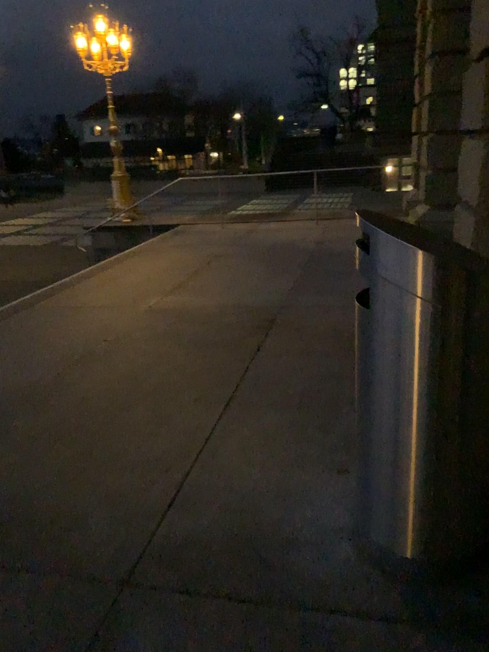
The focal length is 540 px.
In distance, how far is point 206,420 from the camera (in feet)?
10.4

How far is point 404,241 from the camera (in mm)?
1612

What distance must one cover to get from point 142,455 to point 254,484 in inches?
25.7

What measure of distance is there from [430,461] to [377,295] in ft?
1.91

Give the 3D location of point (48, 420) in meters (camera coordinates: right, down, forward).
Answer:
(-1.19, 0.62, 3.30)

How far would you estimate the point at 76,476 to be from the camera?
270 cm

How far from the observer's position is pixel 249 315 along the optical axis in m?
4.96

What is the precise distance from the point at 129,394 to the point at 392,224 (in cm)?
234

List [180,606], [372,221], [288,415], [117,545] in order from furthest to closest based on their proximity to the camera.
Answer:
[288,415], [117,545], [180,606], [372,221]

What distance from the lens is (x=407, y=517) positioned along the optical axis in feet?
6.15

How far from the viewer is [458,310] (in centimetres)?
161

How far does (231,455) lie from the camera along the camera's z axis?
278 centimetres

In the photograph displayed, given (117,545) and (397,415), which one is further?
(117,545)

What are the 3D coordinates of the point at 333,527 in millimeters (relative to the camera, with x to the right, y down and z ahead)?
(369, 853, 2221)

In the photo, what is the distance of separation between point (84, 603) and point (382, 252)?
1.59m

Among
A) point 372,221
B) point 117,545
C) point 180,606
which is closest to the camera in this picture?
point 372,221

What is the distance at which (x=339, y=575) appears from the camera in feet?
6.46

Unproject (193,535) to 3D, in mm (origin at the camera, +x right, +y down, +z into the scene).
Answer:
(-205, 887, 2230)

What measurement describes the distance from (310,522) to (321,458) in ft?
1.60

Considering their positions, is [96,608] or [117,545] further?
[117,545]

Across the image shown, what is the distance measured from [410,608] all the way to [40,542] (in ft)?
4.82

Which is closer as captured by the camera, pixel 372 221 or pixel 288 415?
pixel 372 221

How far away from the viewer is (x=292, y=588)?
193 cm
